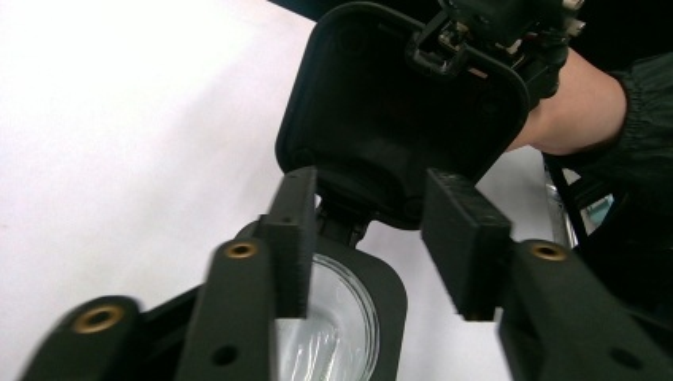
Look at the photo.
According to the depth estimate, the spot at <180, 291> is 19.0 centimeters from the camera.
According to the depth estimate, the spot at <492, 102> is 10.7 centimeters from the camera.
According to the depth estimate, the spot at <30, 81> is 23.0 centimeters from the camera.
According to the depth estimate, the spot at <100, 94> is 24.1 centimeters from the camera.
